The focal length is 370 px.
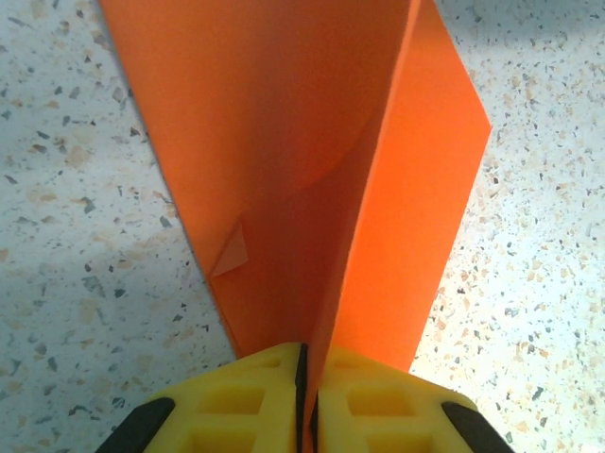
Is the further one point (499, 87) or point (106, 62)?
point (499, 87)

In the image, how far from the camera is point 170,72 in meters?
0.091

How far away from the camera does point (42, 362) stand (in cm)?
7.7

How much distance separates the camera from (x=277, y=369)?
7.4 cm

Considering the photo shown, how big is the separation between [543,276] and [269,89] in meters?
0.112

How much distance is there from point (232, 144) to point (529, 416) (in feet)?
0.415

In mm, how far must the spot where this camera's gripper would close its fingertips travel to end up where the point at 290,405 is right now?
32

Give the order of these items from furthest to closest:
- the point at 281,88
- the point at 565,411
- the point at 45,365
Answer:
the point at 565,411
the point at 281,88
the point at 45,365

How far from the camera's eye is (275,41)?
0.334 ft

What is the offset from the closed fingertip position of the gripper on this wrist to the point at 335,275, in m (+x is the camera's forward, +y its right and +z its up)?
(0.005, 0.007, 0.021)

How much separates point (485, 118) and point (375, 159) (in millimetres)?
48

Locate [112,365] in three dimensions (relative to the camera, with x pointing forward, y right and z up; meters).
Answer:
(0.082, -0.043, -0.031)

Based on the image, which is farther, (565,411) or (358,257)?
(565,411)

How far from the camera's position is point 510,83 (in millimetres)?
133

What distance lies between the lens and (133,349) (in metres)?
0.083

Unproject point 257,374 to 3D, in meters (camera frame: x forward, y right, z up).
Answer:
(0.072, -0.009, -0.029)

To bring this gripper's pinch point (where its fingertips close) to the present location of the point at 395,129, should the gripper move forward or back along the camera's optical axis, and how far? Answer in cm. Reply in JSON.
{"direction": "forward", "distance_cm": 1.9}

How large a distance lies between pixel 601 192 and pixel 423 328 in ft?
0.322

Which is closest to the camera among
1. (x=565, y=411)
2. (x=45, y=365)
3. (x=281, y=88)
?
(x=45, y=365)

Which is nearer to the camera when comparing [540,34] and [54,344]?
[54,344]

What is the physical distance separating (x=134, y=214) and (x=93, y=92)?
0.031 meters

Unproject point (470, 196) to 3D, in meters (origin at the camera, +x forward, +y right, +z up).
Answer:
(0.121, 0.055, 0.010)

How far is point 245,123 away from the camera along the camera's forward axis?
3.79 inches

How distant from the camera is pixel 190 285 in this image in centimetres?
8.9

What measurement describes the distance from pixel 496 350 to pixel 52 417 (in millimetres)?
122

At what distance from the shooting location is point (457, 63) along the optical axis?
4.87 inches

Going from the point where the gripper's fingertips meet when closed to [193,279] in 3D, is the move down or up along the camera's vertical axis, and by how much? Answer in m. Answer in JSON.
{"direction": "up", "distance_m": 0.021}
